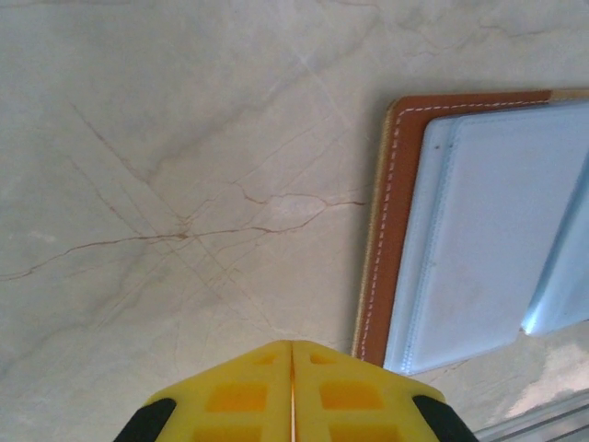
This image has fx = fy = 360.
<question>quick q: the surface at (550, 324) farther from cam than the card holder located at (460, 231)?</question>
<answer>Yes</answer>
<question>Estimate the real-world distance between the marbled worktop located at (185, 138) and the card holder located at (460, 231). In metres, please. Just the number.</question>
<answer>0.083</answer>
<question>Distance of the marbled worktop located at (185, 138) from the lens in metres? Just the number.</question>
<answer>0.082</answer>
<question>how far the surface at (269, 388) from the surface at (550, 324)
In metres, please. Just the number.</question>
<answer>0.146</answer>
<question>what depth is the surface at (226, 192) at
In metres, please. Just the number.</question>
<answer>0.091</answer>
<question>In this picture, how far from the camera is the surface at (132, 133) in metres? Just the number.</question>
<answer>0.078</answer>
